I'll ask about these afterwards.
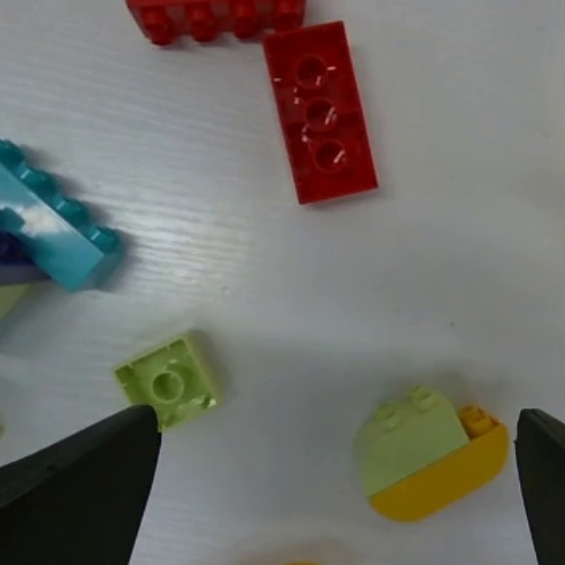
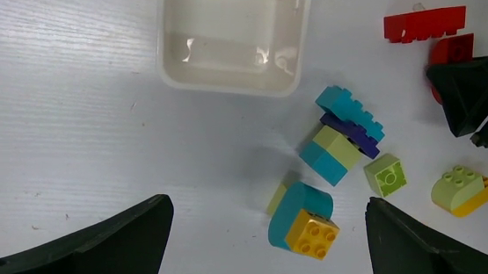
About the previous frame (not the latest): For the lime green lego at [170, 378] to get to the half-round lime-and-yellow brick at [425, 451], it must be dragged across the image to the right.
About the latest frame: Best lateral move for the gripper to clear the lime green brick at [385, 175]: left.
